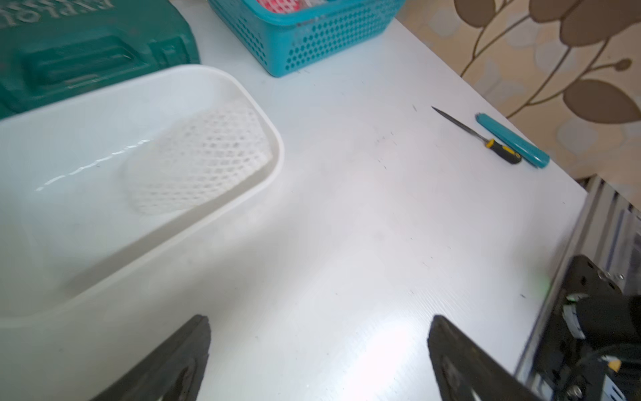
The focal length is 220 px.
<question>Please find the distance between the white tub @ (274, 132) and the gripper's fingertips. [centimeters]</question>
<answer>18.4</answer>
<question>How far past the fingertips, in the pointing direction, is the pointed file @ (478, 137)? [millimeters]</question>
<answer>345</answer>
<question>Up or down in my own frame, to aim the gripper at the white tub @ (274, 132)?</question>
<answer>up</answer>
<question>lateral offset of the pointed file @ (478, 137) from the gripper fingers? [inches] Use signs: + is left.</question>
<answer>-11.3</answer>
